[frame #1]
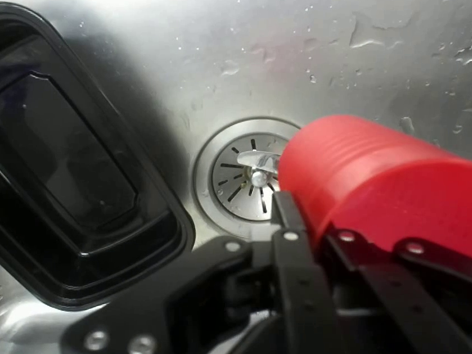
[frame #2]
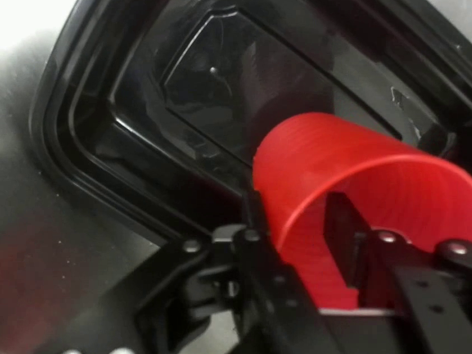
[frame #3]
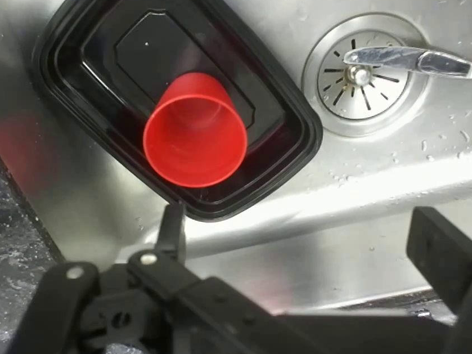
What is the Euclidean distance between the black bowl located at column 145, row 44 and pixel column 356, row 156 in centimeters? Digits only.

23.1

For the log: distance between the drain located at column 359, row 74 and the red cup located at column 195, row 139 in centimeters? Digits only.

16.0

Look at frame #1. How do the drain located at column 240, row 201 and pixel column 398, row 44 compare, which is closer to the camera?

pixel column 398, row 44

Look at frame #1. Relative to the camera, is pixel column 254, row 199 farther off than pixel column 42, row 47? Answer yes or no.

yes

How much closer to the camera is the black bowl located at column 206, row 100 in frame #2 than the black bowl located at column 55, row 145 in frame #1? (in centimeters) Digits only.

11.2

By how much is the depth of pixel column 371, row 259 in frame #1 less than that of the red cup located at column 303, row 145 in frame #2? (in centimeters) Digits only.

5.6

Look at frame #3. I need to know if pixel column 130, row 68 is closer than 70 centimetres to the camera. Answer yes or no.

yes

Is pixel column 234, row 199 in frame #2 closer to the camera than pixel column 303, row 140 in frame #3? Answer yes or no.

yes

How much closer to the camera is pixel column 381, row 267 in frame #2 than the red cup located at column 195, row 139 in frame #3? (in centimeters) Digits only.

25.6

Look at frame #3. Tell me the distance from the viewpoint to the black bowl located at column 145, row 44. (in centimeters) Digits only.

35.2

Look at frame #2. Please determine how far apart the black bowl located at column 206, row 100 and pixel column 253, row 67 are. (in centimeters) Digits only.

3.1

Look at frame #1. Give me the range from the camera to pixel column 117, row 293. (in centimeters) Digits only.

33.3

